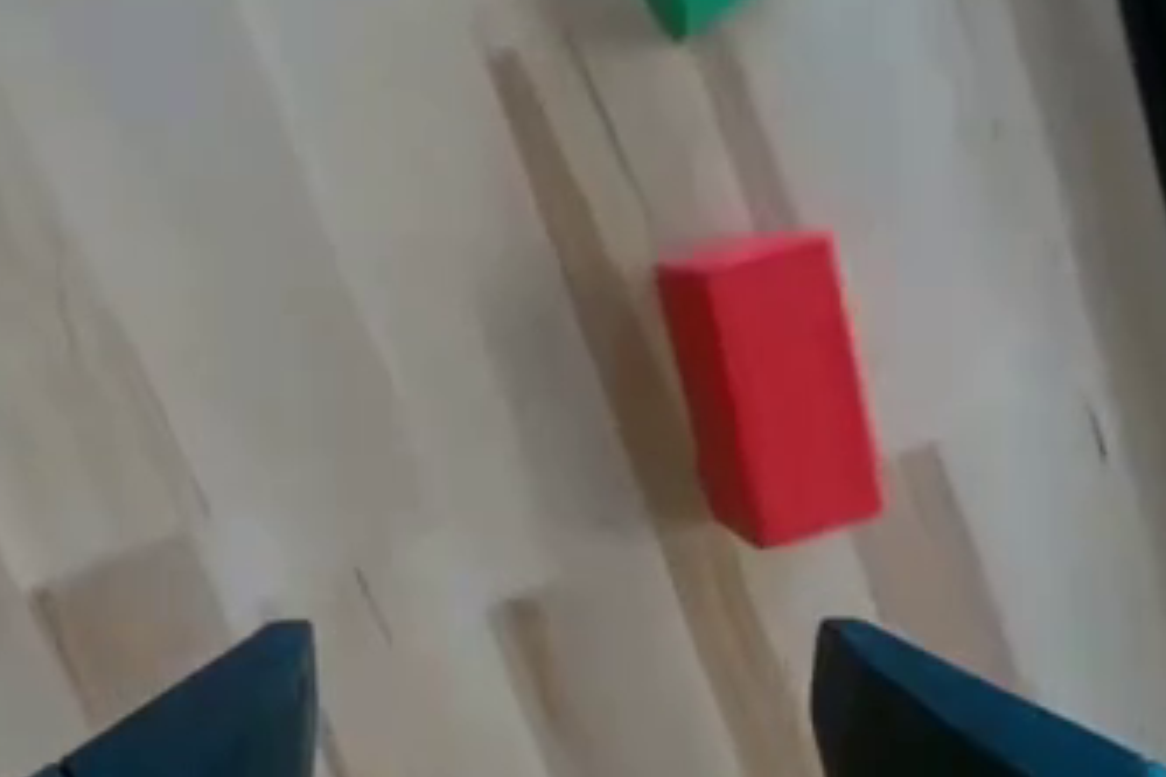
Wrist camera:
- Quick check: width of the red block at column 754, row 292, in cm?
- About 3.5 cm
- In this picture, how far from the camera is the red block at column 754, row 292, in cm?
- About 22.7 cm
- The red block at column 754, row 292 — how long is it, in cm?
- About 6.3 cm
